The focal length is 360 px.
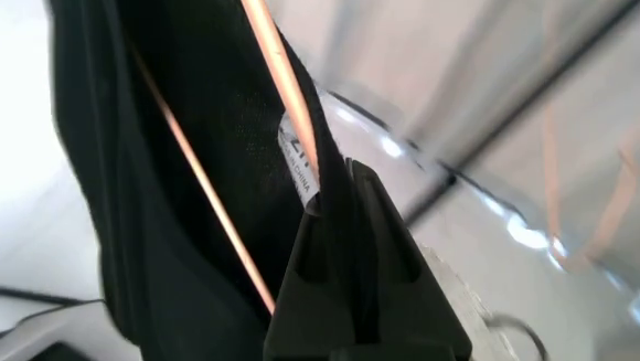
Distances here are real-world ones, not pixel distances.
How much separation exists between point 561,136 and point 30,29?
6.720 ft

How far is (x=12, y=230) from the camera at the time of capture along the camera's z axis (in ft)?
3.352

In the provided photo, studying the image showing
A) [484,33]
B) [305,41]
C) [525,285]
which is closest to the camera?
[484,33]

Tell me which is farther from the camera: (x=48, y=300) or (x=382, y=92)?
(x=382, y=92)

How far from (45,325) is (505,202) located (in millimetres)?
1574

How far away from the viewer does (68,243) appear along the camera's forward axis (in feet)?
3.410

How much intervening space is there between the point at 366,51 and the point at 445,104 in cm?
37.4

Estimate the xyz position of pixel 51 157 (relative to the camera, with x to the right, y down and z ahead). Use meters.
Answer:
(-0.898, -0.078, 1.165)

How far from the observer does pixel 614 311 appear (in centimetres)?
140.3

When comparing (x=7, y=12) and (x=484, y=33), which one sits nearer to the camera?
(x=484, y=33)

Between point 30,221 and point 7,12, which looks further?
point 7,12

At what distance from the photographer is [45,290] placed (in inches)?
37.75

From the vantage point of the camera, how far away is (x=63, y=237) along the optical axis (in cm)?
104.5

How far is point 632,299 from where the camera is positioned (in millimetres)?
1452

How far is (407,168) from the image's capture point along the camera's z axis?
1.516m

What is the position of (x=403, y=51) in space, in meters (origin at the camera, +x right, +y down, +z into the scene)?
(0.314, -0.487, 1.356)

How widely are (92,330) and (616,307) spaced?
1.800 metres

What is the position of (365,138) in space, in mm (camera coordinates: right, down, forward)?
(196, -180, 1548)

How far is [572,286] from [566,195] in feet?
1.275

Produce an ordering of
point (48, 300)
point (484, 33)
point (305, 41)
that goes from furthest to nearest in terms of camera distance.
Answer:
point (305, 41), point (484, 33), point (48, 300)

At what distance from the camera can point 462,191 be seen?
4.971ft

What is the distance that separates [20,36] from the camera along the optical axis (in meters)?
1.381

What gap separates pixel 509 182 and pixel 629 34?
2.141 ft
